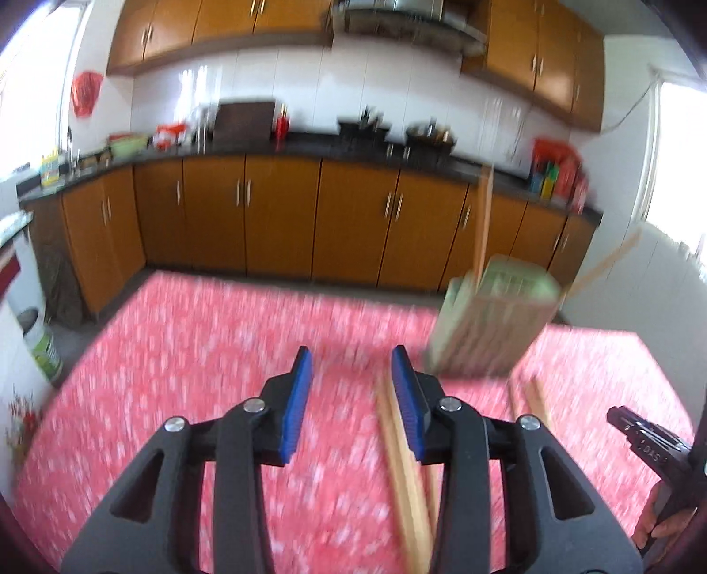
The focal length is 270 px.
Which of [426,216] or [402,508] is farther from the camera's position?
[426,216]

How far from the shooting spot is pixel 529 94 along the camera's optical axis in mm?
1148

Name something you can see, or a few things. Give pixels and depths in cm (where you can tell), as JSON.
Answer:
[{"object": "red patterned tablecloth", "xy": [220, 335], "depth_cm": 32.5}, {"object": "white bucket", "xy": [42, 345]}, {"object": "pale green utensil holder", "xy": [491, 322], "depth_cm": 25.6}]

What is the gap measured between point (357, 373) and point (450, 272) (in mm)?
1363

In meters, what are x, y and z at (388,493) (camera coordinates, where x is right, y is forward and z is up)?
(0.033, 0.192, -0.185)

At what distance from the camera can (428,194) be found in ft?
4.161

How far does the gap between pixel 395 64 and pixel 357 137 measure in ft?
2.285

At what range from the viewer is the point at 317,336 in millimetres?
355

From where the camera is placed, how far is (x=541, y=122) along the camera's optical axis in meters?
1.435

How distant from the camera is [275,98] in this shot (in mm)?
1419

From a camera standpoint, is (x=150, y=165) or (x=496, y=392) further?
(x=150, y=165)

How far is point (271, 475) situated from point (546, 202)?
1800mm

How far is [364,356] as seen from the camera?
0.337m

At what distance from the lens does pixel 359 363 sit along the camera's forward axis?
0.327m

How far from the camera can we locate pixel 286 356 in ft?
1.041

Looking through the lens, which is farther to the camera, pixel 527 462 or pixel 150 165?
pixel 150 165

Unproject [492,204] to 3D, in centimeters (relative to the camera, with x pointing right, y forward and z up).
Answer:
(75.7, 128.6, 45.6)

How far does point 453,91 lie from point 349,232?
4.152 ft
